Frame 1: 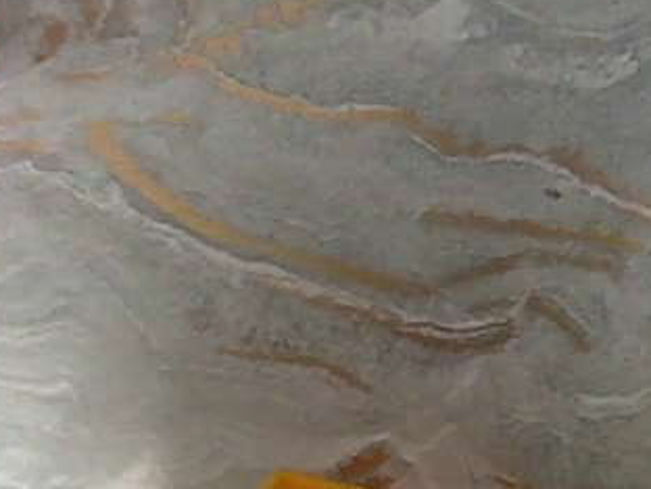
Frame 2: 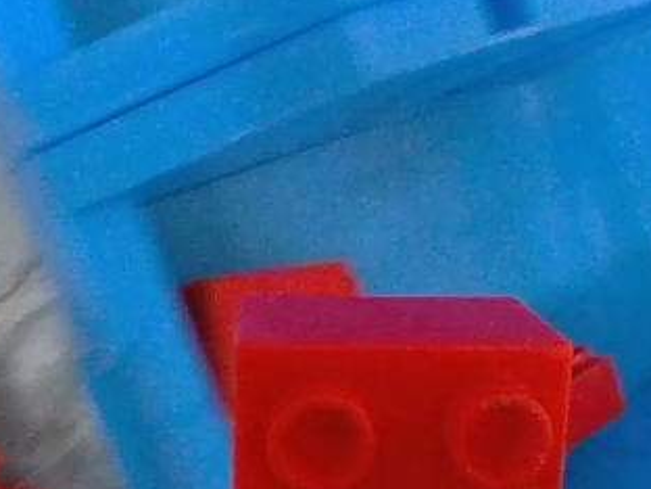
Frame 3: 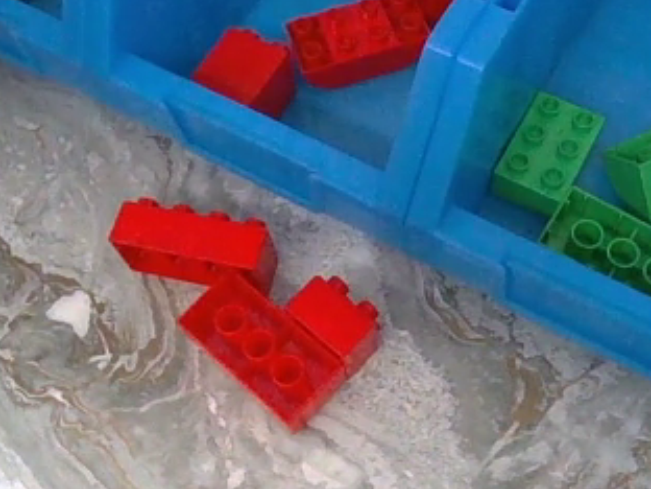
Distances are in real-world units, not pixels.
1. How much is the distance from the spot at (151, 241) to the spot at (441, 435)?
14.1 cm
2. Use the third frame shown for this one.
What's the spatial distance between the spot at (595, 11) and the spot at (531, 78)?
9.6 cm
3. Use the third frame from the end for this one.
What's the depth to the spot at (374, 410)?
9.4 cm
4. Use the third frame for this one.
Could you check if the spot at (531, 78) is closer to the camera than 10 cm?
nope
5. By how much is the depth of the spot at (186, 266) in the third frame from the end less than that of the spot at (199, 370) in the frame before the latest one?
6.4 cm
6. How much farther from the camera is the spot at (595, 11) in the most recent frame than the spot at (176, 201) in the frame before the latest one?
18.1 cm
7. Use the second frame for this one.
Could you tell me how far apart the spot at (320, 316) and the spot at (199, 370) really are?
8.6 cm
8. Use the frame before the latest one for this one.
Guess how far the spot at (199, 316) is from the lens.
18.6 cm
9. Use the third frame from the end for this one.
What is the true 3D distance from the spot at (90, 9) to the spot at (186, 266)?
3.1 cm
